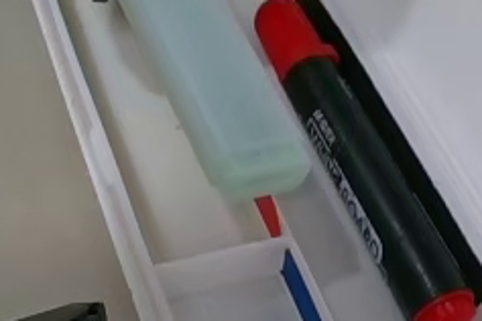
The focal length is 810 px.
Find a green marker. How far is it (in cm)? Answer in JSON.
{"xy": [243, 135], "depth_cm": 18.8}
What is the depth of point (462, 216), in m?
0.22
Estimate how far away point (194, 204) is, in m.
0.21
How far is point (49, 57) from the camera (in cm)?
24.1
